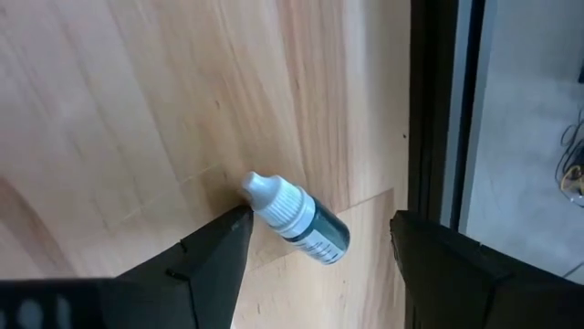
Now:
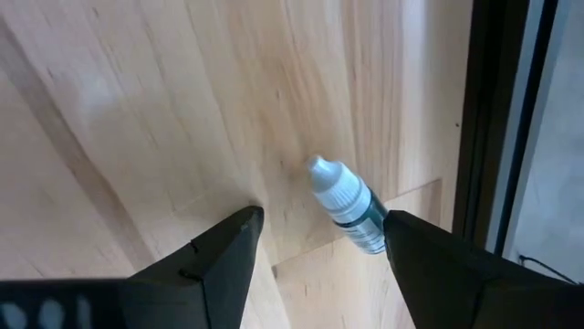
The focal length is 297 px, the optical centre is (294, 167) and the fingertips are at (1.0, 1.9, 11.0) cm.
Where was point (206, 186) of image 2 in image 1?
[142, 201]
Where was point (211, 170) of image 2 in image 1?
[146, 182]
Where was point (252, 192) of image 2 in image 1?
[193, 207]
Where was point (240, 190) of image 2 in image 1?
[180, 205]
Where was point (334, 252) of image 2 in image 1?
[286, 266]
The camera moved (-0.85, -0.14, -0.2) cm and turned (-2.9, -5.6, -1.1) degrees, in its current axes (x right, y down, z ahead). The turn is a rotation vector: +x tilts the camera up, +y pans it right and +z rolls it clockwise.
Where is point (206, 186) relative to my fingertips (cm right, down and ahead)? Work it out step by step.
In image 1: (142, 201)
Lens distortion: small
Without the rotation = (142, 201) rotated by (2.9, 5.6, 1.1) degrees = (177, 182)
Parallax in x = 177 − 206 = -29 px
Pixels from centre = 177 − 294 = -117 px
Depth = (focal length × move right − pixels from centre × move ahead) ÷ parallax = (297 × (-0.85) − (-117) × (-0.2)) ÷ (-29) = (-252.45 − 23.4) ÷ (-29) = -275.85 ÷ (-29) = 9.5 cm
Right of the camera = (x − centre x) × depth ÷ focal length = (206 − 294) × 9.5 ÷ 297 = -2.8 cm
Down from the camera = (y − centre y) × depth ÷ focal length = (186 − 167) × 9.5 ÷ 297 = 0.6 cm
Offset = (right, down, depth) − fingertips = (-2.8, 0.6, 9.5) − (1.0, 1.9, 11.0) = (-3.8, -1.3, -1.5) cm
Between the fingers? maybe
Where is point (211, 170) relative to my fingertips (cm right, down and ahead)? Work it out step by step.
In image 1: (146, 182)
Lens distortion: small
Without the rotation = (146, 182) rotated by (2.9, 5.6, 1.1) degrees = (181, 164)
Parallax in x = 181 − 211 = -30 px
Pixels from centre = 181 − 294 = -113 px
Depth = (focal length × move right − pixels from centre × move ahead) ÷ parallax = (297 × (-0.85) − (-113) × (-0.2)) ÷ (-30) = (-252.45 − 22.6) ÷ (-30) = -275.05 ÷ (-30) = 9.2 cm
Right of the camera = (x − centre x) × depth ÷ focal length = (211 − 294) × 9.2 ÷ 297 = -2.6 cm
Down from the camera = (y − centre y) × depth ÷ focal length = (170 − 167) × 9.2 ÷ 297 = 0.1 cm
Offset = (right, down, depth) − fingertips = (-2.6, 0.1, 9.2) − (1.0, 1.9, 11.0) = (-3.6, -1.8, -1.8) cm
Between the fingers? no
